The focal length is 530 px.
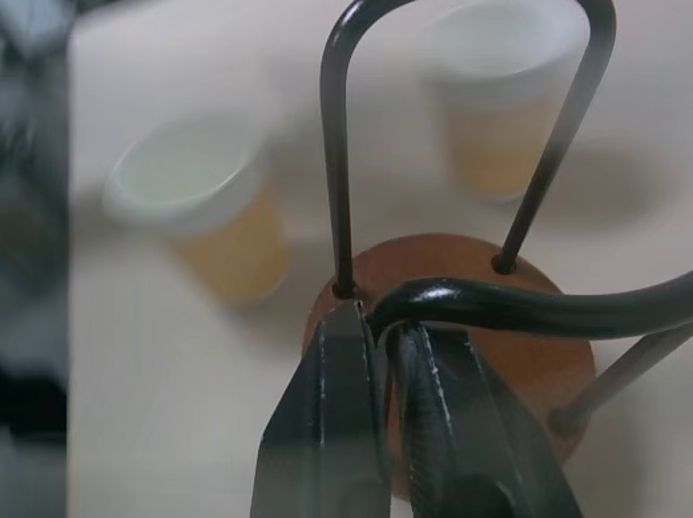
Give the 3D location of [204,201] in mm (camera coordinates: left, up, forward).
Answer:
(62, 25, 227)

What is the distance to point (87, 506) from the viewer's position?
241mm

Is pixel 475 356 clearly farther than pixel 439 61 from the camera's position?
No

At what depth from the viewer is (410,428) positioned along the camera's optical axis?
0.08 meters

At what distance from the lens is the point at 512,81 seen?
0.24 metres

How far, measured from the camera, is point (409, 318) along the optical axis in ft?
0.27

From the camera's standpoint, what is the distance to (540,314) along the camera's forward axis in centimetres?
7.5

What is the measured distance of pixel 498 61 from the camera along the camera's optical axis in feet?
0.80

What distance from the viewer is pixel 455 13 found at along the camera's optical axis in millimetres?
272

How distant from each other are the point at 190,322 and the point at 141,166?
91mm

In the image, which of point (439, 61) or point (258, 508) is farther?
point (439, 61)

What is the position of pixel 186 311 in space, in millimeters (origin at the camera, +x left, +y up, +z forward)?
(91, -30, 298)

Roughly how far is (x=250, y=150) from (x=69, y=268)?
18.1 cm

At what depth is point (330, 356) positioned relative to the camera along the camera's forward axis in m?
0.07

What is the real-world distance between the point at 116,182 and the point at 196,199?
4.6 centimetres

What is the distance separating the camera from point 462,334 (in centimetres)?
7.8

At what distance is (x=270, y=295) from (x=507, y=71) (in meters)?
0.16

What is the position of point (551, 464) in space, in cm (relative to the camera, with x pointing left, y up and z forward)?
(-2.5, -2.5, 6.4)

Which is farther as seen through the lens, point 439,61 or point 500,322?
point 439,61

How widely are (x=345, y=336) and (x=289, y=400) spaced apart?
0.01 meters

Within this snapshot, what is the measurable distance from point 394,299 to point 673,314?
3.8 cm
